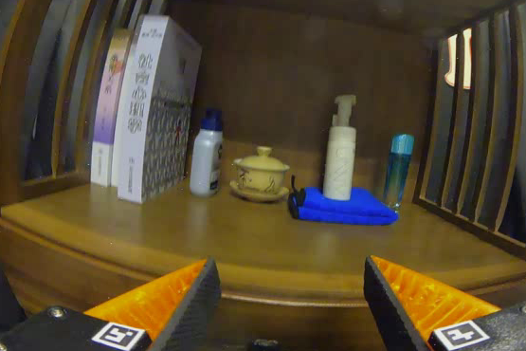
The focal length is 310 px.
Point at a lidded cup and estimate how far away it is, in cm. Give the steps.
Position in the image: (261, 173)
Opposite edges: (233, 170), (285, 178)
Size in pixels = sqrt((285 - 233)^2 + (178 - 170)^2) = 53 px
Real size ≈ 7.3 cm
Depth = focal length * real size / size in pixels = 310 * 7.3 / 53 = 42.7 cm
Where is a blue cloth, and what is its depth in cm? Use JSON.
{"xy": [342, 207], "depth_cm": 37.3}
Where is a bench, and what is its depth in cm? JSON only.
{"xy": [263, 242], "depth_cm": 28.0}
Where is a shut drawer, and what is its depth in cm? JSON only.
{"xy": [282, 337], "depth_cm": 17.4}
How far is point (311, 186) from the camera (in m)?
0.517
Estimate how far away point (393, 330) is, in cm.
8.7
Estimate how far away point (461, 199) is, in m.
0.385
